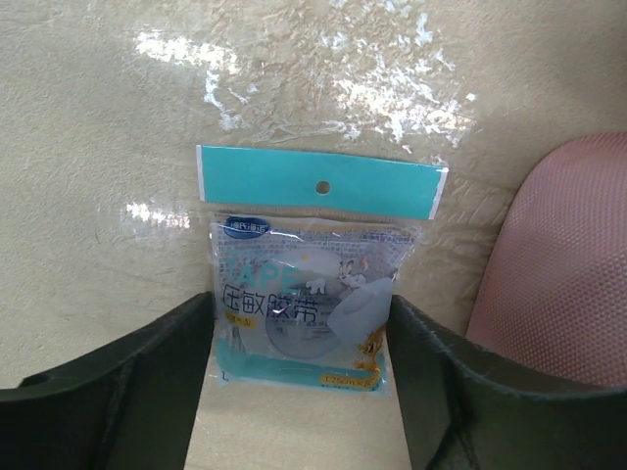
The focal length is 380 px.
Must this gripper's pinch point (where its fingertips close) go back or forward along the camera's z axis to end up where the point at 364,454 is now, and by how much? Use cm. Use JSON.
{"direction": "forward", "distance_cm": 3.2}

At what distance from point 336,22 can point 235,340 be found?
0.12m

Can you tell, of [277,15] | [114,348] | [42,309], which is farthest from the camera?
[42,309]

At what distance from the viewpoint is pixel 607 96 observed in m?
0.14

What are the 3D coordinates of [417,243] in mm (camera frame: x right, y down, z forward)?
(38, 2, 148)

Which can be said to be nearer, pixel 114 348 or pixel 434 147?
pixel 114 348

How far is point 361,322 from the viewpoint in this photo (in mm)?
135

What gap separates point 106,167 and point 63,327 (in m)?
0.07

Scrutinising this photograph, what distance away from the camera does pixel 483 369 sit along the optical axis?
77 millimetres

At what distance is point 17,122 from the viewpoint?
125 mm

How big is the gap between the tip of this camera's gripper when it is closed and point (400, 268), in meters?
0.04

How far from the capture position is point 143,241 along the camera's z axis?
14.0 cm

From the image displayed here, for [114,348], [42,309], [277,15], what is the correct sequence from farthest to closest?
1. [42,309]
2. [277,15]
3. [114,348]

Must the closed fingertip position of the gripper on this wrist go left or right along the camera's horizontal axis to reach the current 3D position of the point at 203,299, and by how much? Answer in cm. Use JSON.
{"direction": "left", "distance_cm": 3.4}

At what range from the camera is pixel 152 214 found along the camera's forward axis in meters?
0.14

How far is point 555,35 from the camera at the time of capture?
12.8 cm

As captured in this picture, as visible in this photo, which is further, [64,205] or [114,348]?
[64,205]

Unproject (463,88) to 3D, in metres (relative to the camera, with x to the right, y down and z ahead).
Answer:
(0.050, -0.052, 0.131)

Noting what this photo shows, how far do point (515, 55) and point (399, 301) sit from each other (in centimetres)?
9.3

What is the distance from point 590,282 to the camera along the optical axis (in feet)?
0.33

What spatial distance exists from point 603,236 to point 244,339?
0.383 feet

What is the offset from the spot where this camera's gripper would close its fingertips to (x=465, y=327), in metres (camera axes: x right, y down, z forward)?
(0.070, 0.014, 0.013)

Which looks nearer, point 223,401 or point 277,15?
point 277,15

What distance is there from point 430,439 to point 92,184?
5.22 inches

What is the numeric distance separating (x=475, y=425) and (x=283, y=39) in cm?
11.9

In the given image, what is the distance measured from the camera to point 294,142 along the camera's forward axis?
13.3 centimetres

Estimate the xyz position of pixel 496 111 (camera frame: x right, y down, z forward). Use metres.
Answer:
(0.063, -0.045, 0.134)
